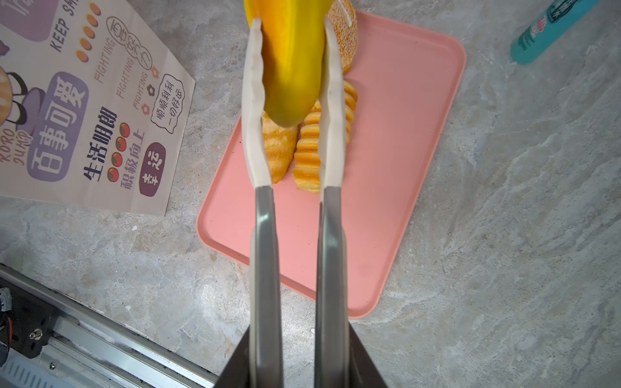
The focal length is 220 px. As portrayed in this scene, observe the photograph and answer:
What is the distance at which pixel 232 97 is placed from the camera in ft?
1.123

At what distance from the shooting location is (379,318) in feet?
0.931

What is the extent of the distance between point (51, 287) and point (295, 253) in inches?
15.60

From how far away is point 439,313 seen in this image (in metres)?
0.276

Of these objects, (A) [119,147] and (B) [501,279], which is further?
(B) [501,279]

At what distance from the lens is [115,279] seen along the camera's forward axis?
33.5 centimetres

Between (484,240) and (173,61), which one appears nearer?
(484,240)

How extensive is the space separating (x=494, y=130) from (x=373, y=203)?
0.185m

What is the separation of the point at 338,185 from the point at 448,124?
309 mm

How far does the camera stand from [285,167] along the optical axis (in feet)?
0.965

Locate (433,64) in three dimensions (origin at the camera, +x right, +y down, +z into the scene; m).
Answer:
(0.188, -0.190, 0.306)

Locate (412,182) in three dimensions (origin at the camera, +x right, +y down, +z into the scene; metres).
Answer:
(0.153, -0.034, 0.292)

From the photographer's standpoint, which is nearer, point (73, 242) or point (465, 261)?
point (465, 261)

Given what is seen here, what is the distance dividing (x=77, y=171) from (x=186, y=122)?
0.542 feet

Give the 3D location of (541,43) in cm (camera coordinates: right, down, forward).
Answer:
(29.7, -19.0, 26.9)

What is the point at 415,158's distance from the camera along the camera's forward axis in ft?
0.968

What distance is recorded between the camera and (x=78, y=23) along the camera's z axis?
0.198m

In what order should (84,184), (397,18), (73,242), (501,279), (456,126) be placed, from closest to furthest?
(84,184), (501,279), (456,126), (397,18), (73,242)

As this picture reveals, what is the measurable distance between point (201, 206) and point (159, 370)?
8.87 inches

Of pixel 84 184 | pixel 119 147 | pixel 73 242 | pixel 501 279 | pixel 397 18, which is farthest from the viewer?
pixel 73 242

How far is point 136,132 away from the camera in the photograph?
0.270 m

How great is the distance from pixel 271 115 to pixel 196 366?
344mm

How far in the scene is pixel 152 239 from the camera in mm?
334
